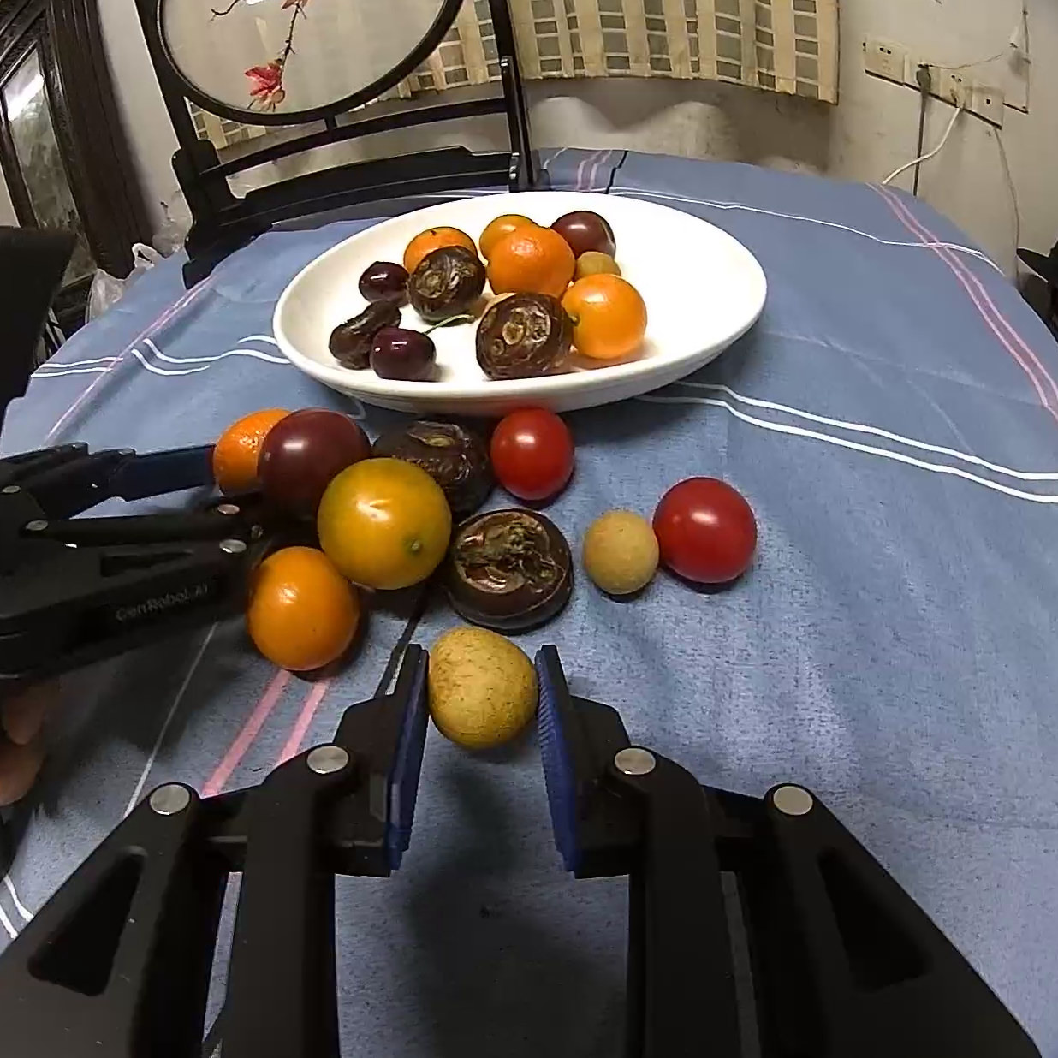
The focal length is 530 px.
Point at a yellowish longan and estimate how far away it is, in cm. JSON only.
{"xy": [481, 688], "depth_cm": 10.9}
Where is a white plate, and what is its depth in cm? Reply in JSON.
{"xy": [736, 287], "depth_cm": 22.1}
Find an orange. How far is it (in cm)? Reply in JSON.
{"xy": [300, 607], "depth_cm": 13.3}
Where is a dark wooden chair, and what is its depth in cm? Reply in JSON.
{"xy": [365, 180], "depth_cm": 40.0}
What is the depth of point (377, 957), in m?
0.095
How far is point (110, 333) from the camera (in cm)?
39.0
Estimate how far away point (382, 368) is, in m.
0.205
